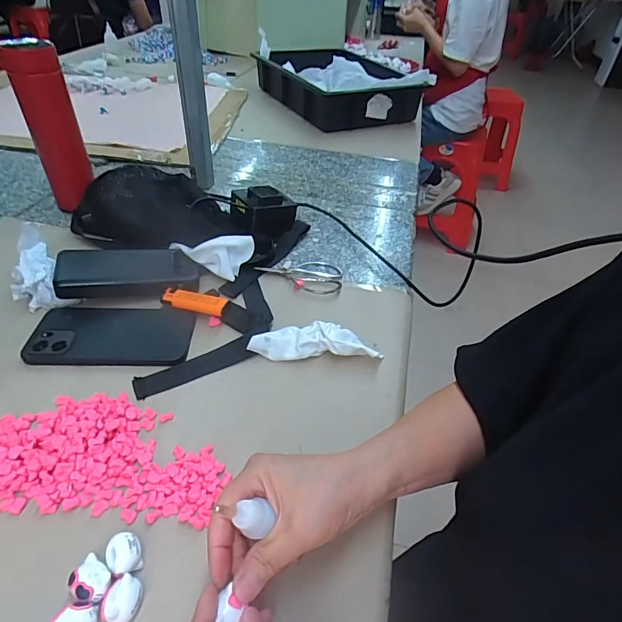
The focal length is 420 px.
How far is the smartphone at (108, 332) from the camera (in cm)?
45.4
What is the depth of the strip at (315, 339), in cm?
45.3
